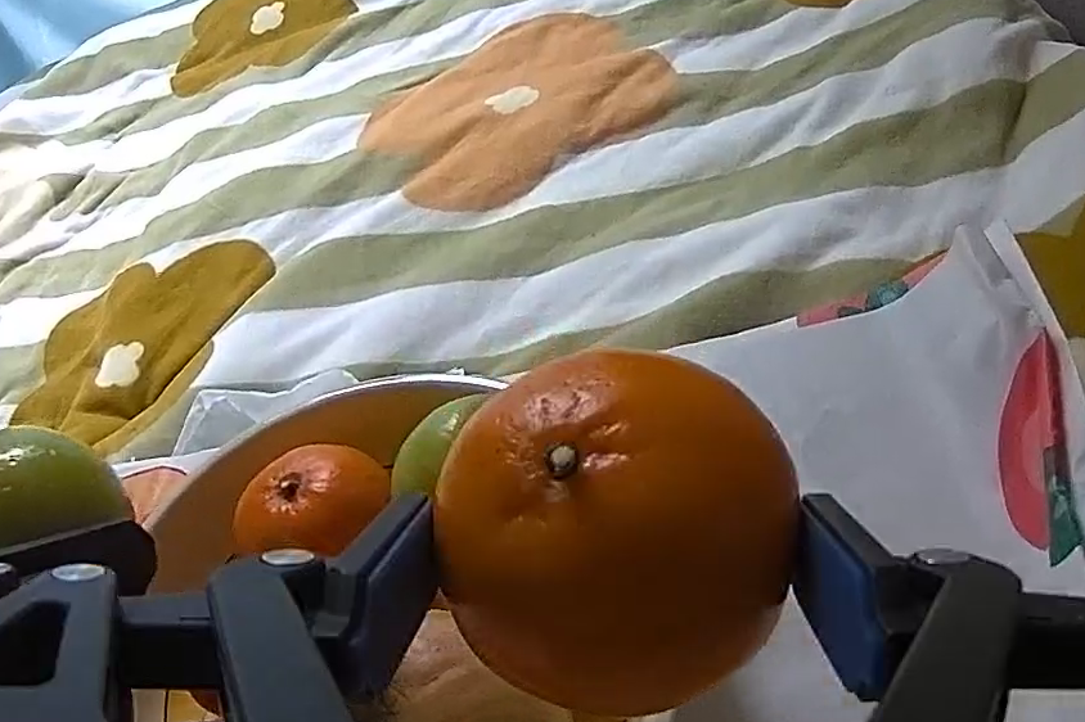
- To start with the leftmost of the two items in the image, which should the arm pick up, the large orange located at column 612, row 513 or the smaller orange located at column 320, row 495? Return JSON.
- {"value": "the smaller orange"}
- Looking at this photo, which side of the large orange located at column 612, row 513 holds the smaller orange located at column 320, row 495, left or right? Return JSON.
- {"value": "left"}
